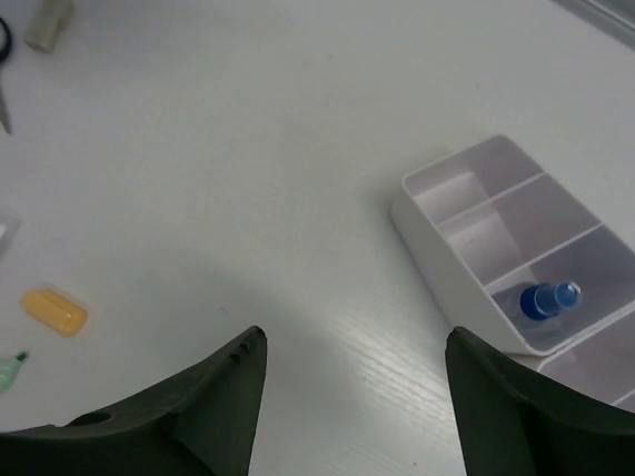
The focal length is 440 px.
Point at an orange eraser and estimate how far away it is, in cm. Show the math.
Pixel: (53, 310)
Opposite edges: (25, 293), (81, 326)
Size in pixels = √((81 - 25)² + (326 - 293)²) = 65 px
True size ≈ 4.8 cm
Depth = focal length · true size / size in pixels = 440 · 4.8 / 65 = 32.5 cm
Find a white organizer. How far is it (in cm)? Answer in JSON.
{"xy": [534, 245], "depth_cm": 35.9}
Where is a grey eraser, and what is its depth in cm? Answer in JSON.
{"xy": [50, 21], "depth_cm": 38.2}
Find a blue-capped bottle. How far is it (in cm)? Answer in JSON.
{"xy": [551, 300], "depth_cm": 25.8}
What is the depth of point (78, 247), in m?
0.359
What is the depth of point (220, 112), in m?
0.390
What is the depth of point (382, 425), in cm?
35.4
